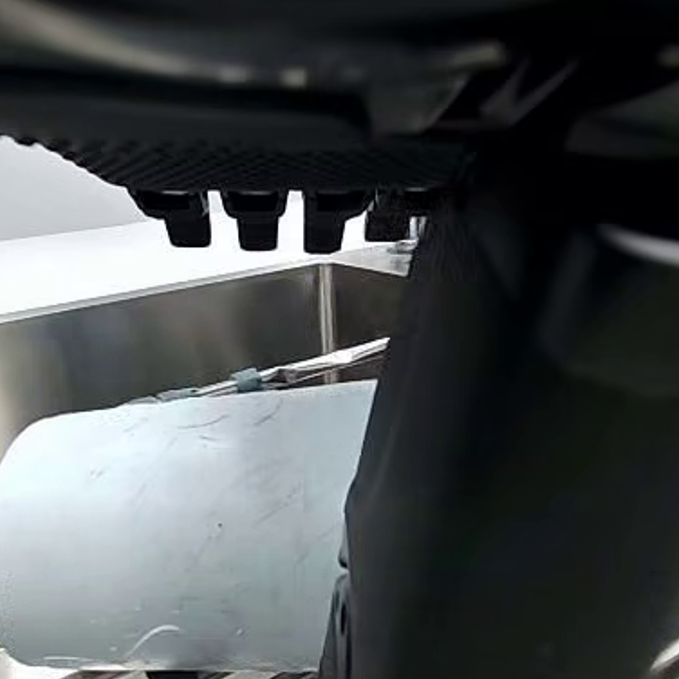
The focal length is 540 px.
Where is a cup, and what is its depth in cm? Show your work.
Position in the image: (176, 548)
Edges: (174, 671), (177, 402)
Size in the image = sqrt((177 - 174)**2 + (671 - 402)**2) = 269 px
True size ~ 6.4 cm
Depth = focal length * true size / size in the image = 540 * 6.4 / 269 = 12.8 cm
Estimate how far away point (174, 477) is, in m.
0.131
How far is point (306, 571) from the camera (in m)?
0.117
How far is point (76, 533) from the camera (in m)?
0.131
